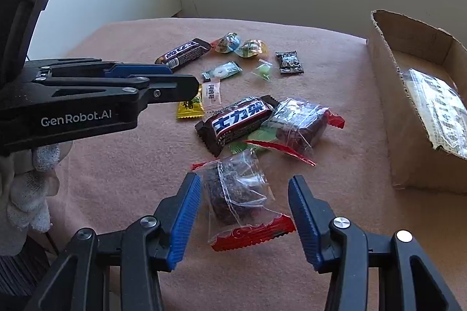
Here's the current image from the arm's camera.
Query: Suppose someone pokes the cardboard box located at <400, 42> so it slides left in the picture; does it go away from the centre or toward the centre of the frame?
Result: toward the centre
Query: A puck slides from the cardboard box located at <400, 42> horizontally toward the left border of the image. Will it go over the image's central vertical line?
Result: yes
